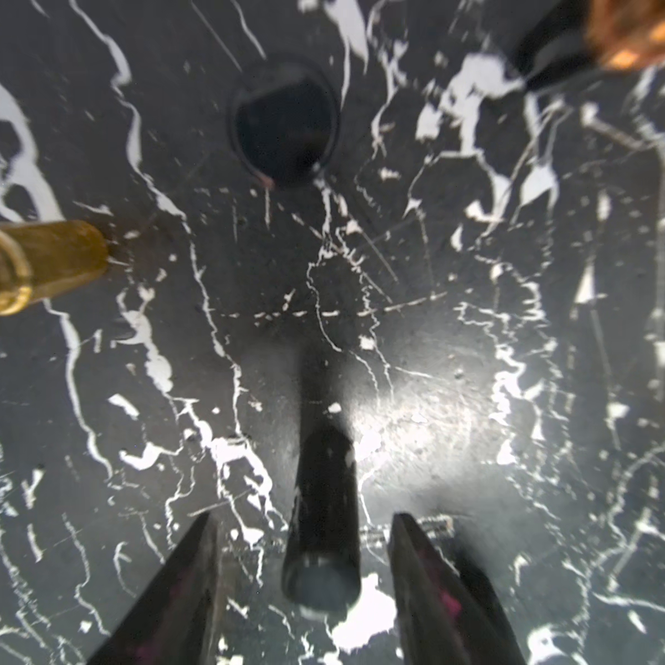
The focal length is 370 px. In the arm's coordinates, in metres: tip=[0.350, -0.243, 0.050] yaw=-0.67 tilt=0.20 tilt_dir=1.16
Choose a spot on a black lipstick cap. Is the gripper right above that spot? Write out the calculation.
Black lipstick cap: at (325, 536)
Going straight down, the gripper lands at: (309, 534)
Gap right in the image ≈ 0.004 m
Gap up in the image ≈ 0.003 m
Image right, in the arm's axes = (cos(yaw), sin(yaw)) = (cos(-0.67), sin(-0.67)) = (0.784, -0.621)
Image up, in the arm's axes = (-sin(yaw), cos(yaw)) = (0.621, 0.784)
Move = gap right × image right + gap up × image up = 0.004 × (0.784, -0.621) + 0.003 × (0.621, 0.784) = (0.005, 0.000) m
Goal = tip + move = (0.350, -0.243) + (0.005, 0.000) = (0.355, -0.243) m
Length of the move = √(0.005² + 0.000²) = 0.005 m
Lined up (within 0.02 m)? 0.005 < 0.02, so yes
